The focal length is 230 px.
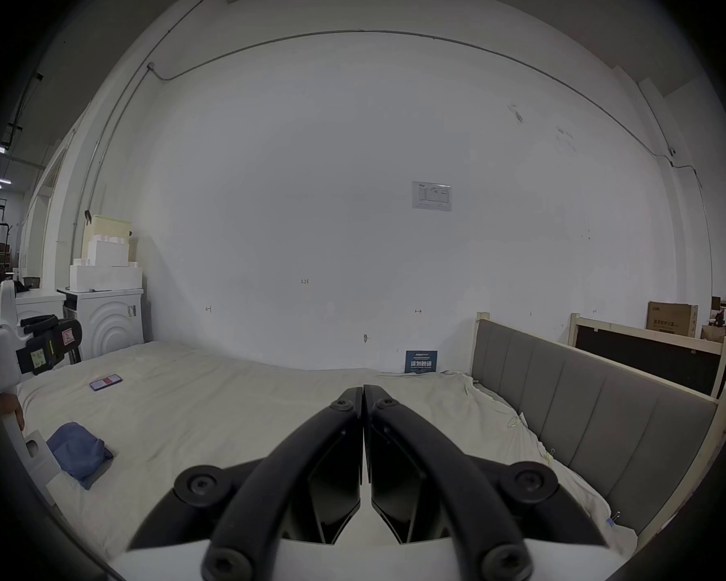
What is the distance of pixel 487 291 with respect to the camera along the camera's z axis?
119.5cm

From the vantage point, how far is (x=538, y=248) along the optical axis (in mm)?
1175

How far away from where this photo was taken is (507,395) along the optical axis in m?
0.701

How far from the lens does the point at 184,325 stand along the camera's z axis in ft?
4.092

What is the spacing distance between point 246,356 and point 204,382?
0.434m

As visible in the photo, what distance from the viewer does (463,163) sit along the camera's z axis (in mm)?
1173

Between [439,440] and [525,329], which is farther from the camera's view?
[525,329]

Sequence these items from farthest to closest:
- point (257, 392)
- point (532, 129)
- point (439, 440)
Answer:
point (532, 129), point (257, 392), point (439, 440)

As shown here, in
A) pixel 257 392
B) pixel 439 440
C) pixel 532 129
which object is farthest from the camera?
pixel 532 129

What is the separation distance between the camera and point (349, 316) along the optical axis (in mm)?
1218

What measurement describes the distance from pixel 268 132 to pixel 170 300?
1.316 metres

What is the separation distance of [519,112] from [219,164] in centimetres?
224.0

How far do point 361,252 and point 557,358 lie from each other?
998 mm

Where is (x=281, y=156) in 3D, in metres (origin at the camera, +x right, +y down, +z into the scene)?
(-0.499, -0.808, 1.192)

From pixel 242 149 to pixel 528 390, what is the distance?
1.930 meters

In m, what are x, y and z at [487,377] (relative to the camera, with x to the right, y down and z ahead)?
(0.559, 0.394, 0.895)

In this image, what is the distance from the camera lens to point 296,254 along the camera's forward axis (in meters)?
1.214

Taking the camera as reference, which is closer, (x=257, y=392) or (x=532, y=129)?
(x=257, y=392)

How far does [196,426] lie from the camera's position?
508mm

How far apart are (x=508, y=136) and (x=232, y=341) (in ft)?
7.467

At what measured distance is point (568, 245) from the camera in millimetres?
1161

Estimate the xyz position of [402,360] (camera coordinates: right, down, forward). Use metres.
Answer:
(0.218, 0.384, 1.216)

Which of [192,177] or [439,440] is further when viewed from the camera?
[192,177]
